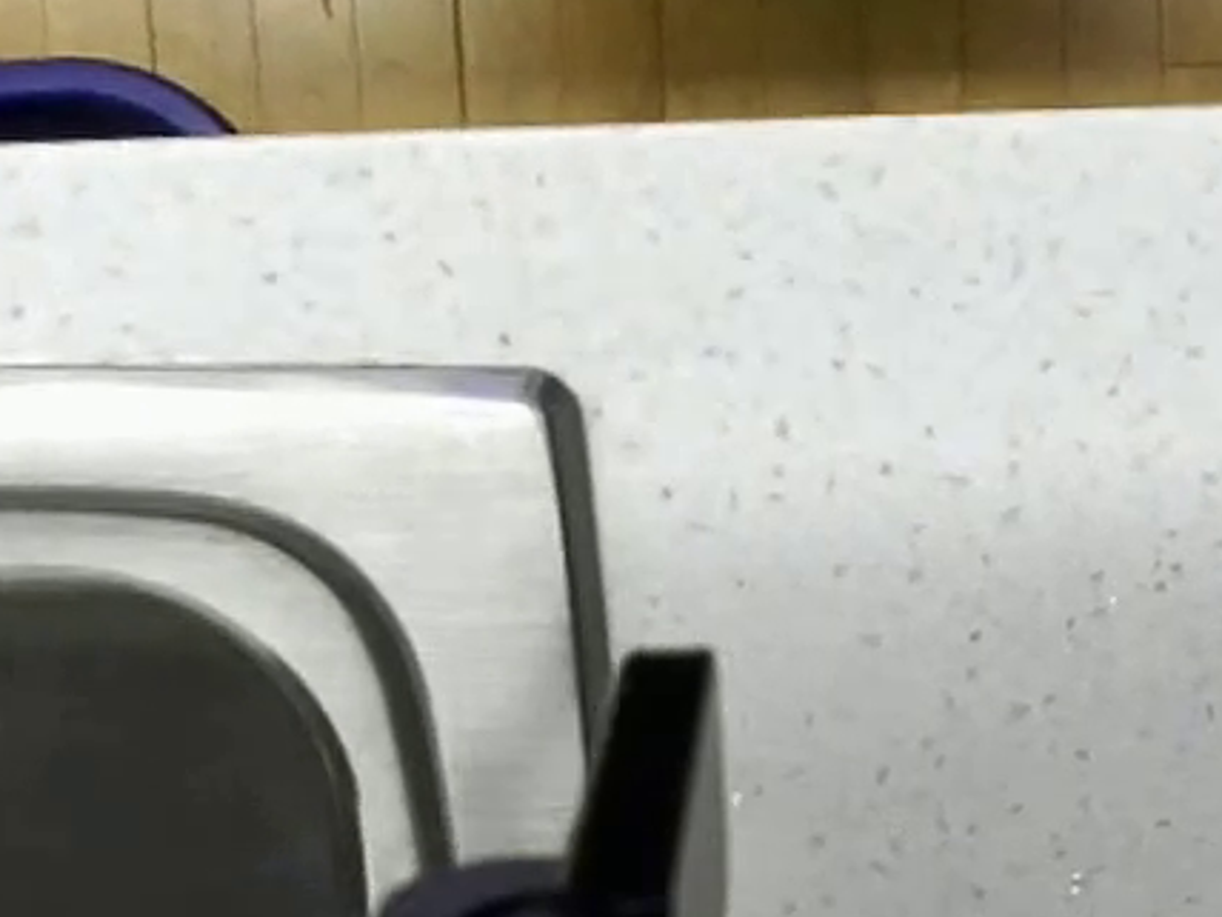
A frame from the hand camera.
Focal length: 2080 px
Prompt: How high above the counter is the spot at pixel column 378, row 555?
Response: around 0 centimetres

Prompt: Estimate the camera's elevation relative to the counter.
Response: around 38 centimetres

